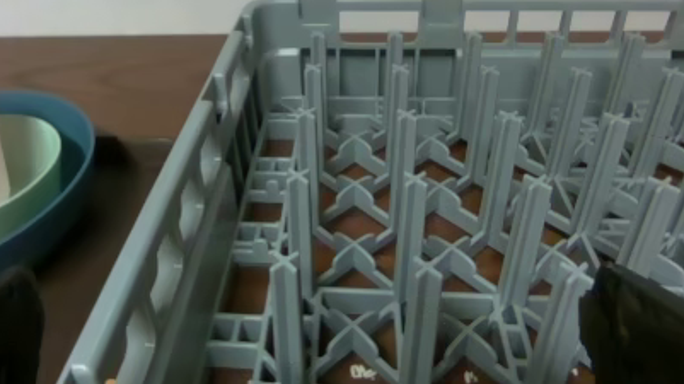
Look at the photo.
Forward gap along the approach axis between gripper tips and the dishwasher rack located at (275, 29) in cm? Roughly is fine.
35cm

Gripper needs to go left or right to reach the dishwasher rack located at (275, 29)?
left

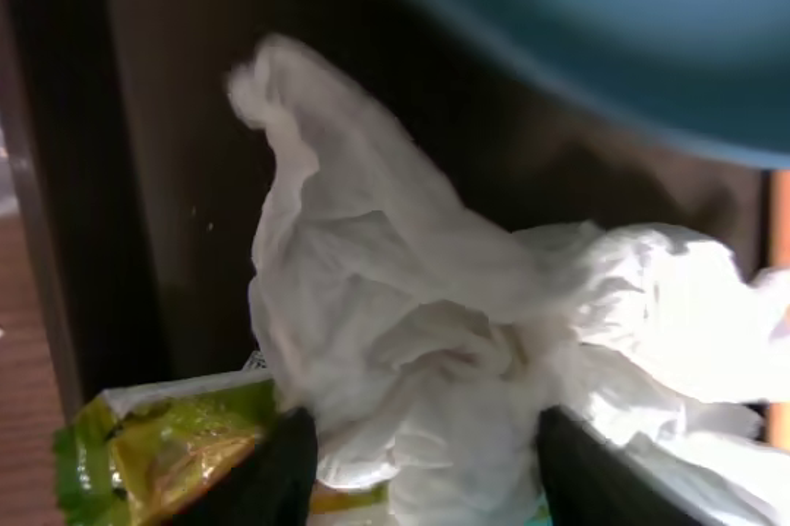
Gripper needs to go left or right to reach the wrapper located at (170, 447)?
left

